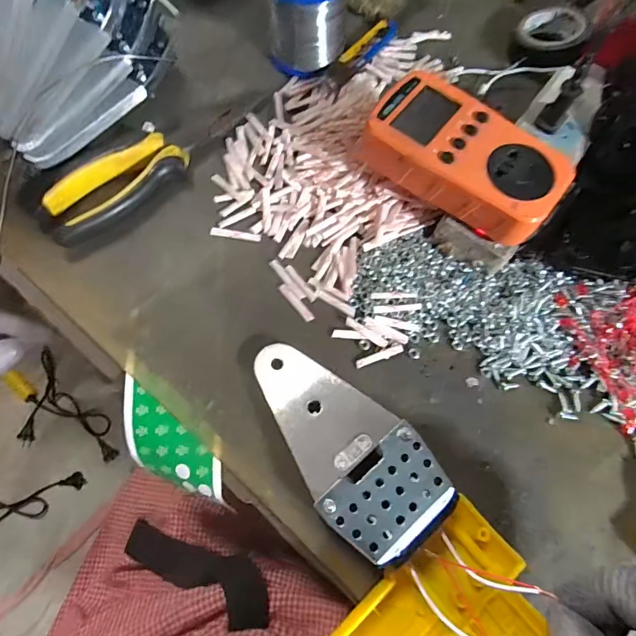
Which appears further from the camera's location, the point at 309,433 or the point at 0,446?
the point at 0,446

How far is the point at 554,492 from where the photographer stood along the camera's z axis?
0.274m

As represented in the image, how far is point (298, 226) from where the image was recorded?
1.030 feet

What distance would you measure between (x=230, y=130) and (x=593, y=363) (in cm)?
31.4

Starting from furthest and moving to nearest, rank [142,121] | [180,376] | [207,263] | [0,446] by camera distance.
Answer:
[0,446] → [142,121] → [207,263] → [180,376]

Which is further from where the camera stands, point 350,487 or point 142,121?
point 142,121

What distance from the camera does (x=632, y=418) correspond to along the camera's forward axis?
28.3 cm

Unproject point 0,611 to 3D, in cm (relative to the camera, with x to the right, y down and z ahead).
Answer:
(-64.3, 59.6, 86.7)

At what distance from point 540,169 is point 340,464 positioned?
0.215m

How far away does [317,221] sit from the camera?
313mm

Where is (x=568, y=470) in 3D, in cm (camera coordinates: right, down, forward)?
(16.2, 9.9, 27.7)

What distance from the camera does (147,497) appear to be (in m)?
0.412

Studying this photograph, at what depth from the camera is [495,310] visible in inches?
11.64

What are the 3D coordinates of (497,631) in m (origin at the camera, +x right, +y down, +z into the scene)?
(0.095, 0.166, 0.226)

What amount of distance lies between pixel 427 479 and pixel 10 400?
107.9 cm

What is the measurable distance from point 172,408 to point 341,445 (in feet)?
0.359

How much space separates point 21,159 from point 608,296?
430 millimetres

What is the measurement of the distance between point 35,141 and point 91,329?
0.138 meters

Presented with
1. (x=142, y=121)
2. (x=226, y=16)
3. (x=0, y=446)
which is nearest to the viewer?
(x=142, y=121)

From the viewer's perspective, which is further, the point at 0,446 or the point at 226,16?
the point at 0,446

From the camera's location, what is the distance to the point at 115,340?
0.926 feet

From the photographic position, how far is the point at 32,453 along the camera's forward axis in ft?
3.138

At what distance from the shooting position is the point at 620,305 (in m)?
0.285
